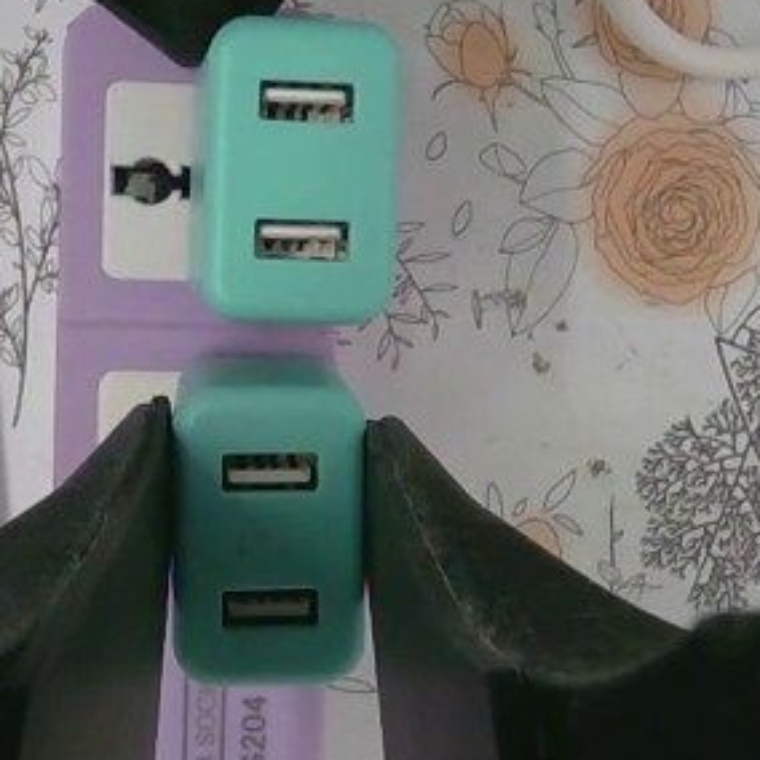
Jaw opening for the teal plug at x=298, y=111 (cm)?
3 centimetres
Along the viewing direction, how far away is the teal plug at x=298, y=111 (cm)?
14 centimetres
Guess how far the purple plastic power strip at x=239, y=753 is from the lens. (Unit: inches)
7 inches
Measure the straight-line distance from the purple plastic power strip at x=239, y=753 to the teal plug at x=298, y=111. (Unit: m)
0.12 metres
